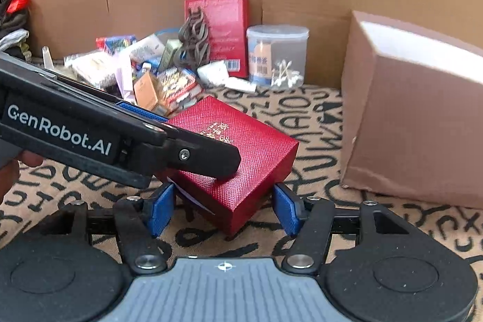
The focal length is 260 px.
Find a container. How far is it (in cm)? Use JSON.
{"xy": [276, 47], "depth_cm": 33.6}
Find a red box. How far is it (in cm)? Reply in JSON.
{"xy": [230, 202], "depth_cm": 11.8}
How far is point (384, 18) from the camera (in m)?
0.322
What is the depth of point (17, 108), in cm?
5.9
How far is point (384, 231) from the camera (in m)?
0.071
